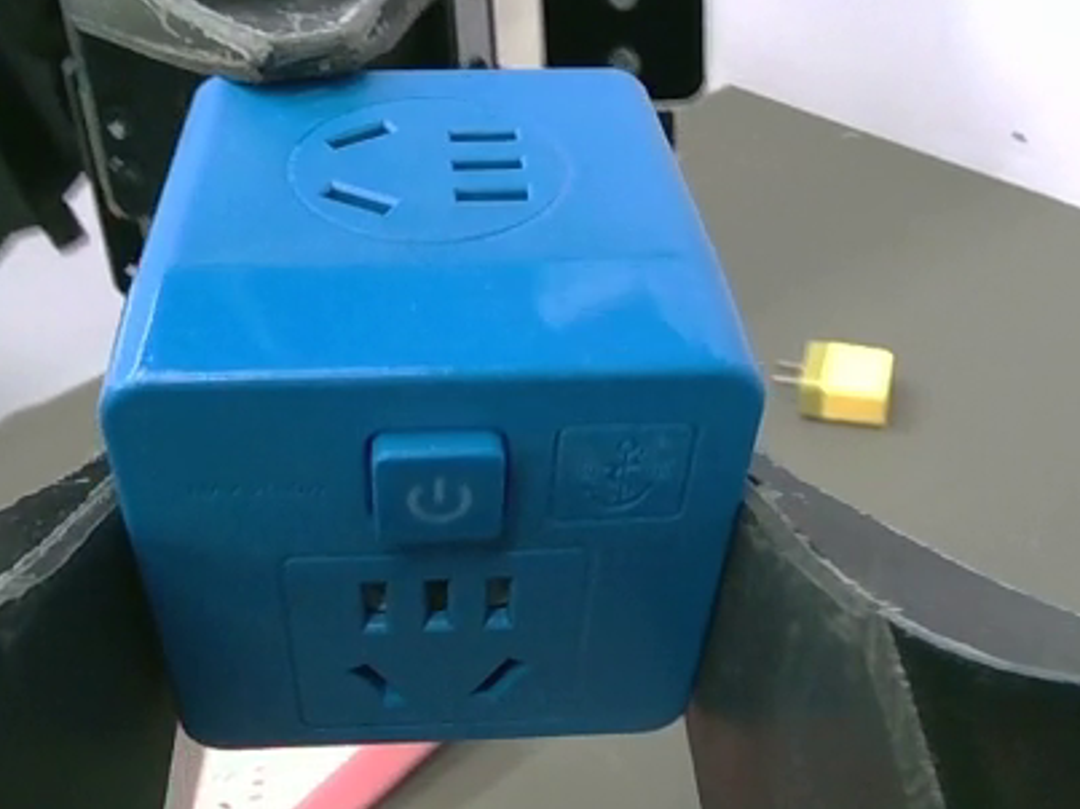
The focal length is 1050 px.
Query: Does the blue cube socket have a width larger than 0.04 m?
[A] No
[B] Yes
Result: [B]
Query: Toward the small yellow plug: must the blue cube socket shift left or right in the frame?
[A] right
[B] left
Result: [A]
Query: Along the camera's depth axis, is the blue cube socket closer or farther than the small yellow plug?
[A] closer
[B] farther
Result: [A]
